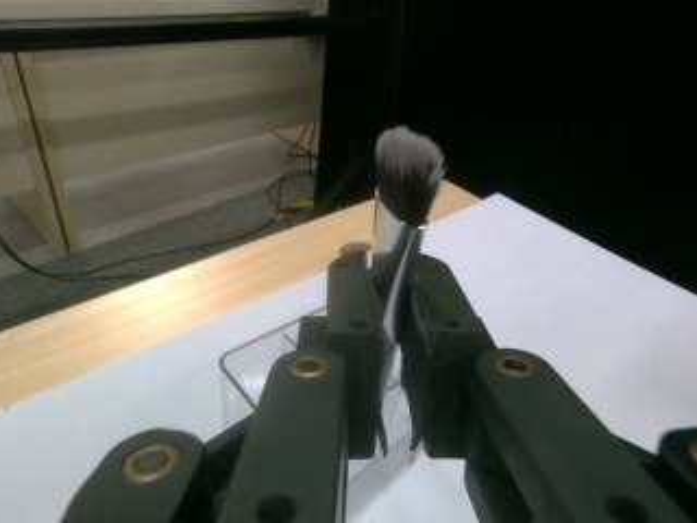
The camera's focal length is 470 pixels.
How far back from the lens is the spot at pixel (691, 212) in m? 0.96
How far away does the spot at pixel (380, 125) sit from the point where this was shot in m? 1.54
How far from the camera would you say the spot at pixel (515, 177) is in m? 1.25
